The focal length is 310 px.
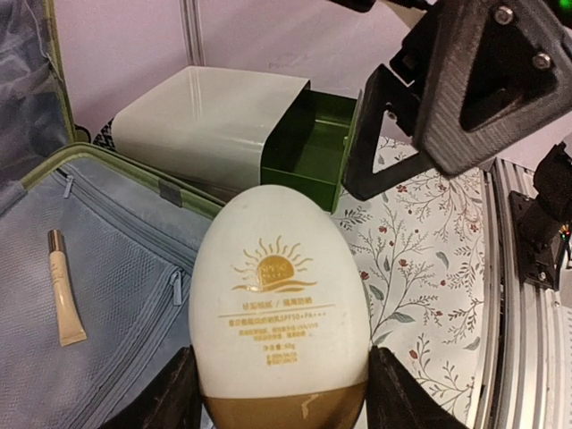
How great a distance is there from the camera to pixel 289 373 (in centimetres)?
8.0

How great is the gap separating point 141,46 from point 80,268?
0.508 metres

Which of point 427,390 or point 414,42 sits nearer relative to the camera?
point 414,42

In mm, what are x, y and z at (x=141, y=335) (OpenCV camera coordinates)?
(-121, 107, 228)

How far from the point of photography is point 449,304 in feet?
1.008

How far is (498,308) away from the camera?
302 millimetres

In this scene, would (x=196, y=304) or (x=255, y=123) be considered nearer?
(x=196, y=304)

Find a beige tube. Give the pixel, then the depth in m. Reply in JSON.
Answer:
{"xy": [64, 290], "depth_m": 0.239}

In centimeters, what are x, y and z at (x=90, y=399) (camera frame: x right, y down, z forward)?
(-15.9, 15.6, 18.4)

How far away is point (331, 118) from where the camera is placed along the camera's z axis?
423mm

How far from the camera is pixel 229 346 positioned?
83mm

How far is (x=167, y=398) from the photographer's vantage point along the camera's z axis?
0.062 m

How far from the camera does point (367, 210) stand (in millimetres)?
417

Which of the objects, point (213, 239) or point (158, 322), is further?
point (158, 322)

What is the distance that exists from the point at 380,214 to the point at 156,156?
298 mm

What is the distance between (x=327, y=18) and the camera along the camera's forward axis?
0.516 meters

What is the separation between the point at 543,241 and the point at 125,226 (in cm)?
55.1

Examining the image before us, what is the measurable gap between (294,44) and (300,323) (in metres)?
0.630
